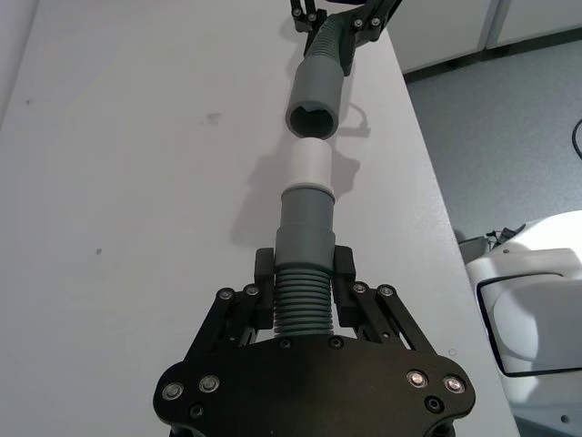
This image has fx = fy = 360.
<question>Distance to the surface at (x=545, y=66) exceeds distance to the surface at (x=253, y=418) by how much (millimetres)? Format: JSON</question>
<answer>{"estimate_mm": 906}</answer>
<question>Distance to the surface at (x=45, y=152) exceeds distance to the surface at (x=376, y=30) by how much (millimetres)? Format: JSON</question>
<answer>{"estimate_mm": 137}</answer>
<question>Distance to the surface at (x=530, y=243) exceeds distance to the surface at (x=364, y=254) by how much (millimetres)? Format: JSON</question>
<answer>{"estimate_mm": 368}</answer>
